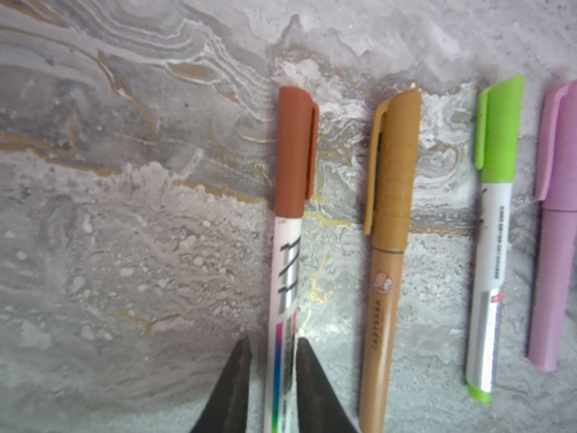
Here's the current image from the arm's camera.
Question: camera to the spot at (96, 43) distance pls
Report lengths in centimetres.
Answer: 7

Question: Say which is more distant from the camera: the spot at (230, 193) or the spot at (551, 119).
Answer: spot at (551, 119)

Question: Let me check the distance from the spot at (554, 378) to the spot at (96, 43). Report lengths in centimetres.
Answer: 27

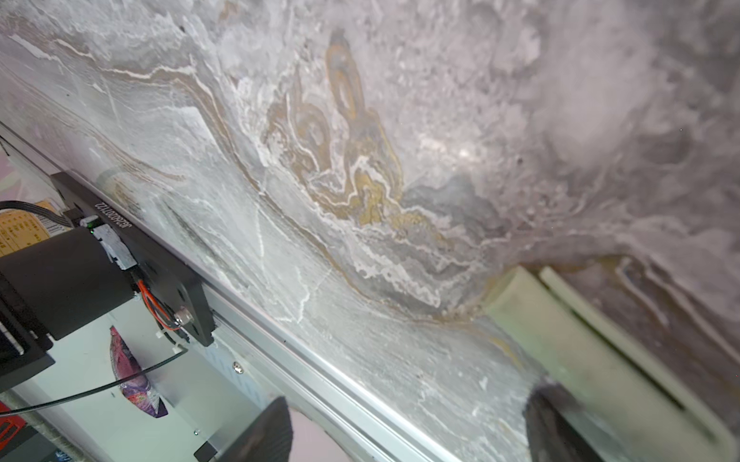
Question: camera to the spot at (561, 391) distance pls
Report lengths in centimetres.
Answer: 8

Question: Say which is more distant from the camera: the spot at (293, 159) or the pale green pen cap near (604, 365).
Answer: spot at (293, 159)

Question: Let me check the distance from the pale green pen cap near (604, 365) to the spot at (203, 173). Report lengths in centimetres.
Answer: 16

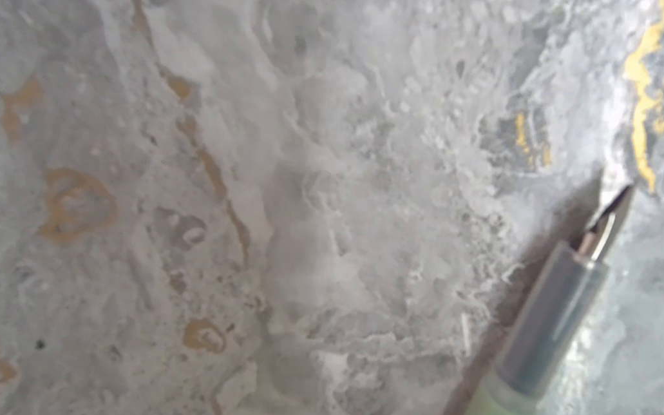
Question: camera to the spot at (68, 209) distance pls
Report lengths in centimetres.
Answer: 10

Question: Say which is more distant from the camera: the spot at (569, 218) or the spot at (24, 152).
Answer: spot at (24, 152)

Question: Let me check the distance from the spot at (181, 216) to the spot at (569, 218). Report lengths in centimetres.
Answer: 8

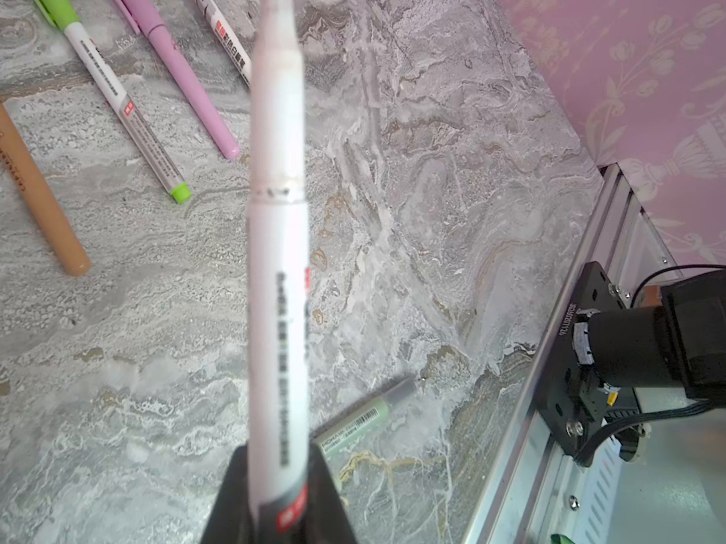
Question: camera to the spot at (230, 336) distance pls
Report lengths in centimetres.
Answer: 21

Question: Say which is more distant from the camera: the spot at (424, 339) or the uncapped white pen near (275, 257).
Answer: spot at (424, 339)

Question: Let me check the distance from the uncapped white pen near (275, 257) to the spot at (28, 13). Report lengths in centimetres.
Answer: 22

